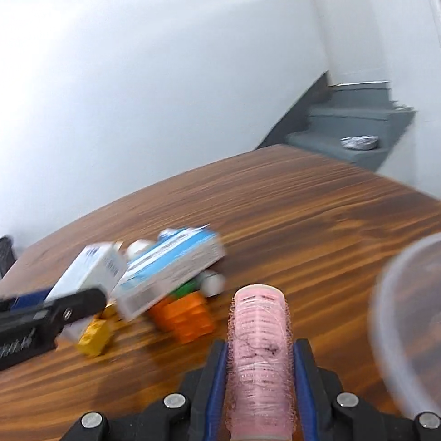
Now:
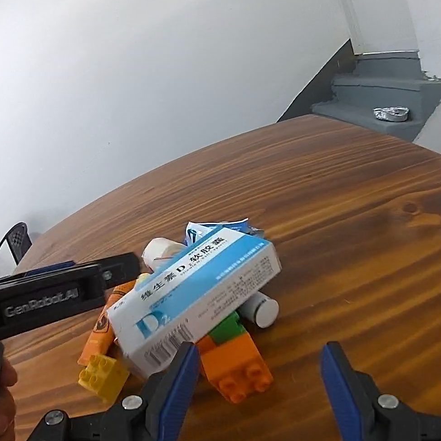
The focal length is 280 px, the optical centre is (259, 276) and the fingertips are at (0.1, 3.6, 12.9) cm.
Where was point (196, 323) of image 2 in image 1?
[163, 283]
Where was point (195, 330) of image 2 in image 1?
[162, 288]
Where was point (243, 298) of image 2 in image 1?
[197, 270]
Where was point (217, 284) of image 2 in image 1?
[177, 259]
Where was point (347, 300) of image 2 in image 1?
[275, 278]
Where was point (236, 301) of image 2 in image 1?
[191, 272]
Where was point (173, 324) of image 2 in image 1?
[147, 282]
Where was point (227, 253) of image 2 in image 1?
[187, 242]
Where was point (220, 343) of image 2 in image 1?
[179, 298]
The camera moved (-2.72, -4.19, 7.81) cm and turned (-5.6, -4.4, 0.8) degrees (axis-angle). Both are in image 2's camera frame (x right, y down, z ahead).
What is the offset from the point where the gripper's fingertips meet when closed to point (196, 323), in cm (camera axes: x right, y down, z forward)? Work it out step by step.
Same point in image 1: (163, 283)
Lens distortion: small
Without the rotation = (163, 283) rotated by (5.6, 4.4, -0.8) degrees = (186, 257)
Shift in y = 257 - 323 = -66 px
Pixels from centre = 257 - 276 = -19 px
Depth = (focal length × move down - pixels from centre × move ahead) / shift = (280 × (-4.19) - (-19) × 7.81) / (-66) = (-1173.2 - (-148.39)) / (-66) = -1024.81 / (-66) = 15.5 cm
Right of the camera = (x - centre x) × depth / focal length = (196 - 259) × 15.5 / 280 = -3.5 cm
Down from the camera = (y - centre y) × depth / focal length = (323 - 276) × 15.5 / 280 = 2.6 cm
From the fingertips = (right, down, depth) - fingertips = (-3.5, 2.6, 15.5) - (0.1, 3.6, 12.9) = (-3.6, -1.0, 2.6) cm
Between the fingers? no
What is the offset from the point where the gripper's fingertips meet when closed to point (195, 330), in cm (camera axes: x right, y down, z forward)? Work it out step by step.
Same point in image 1: (162, 288)
Lens distortion: small
Without the rotation = (162, 288) rotated by (5.6, 4.4, -0.8) degrees = (185, 262)
Shift in y = 262 - 330 = -68 px
Pixels from centre = 262 - 276 = -14 px
Depth = (focal length × move down - pixels from centre × move ahead) / shift = (280 × (-4.19) - (-14) × 7.81) / (-68) = (-1173.2 - (-109.34)) / (-68) = -1063.86 / (-68) = 15.6 cm
Right of the camera ≈ -3.7 cm
Down from the camera ≈ 3.1 cm
From the fingertips = (right, down, depth) - fingertips = (-3.7, 3.1, 15.6) - (0.1, 3.6, 12.9) = (-3.8, -0.5, 2.7) cm
Between the fingers? no
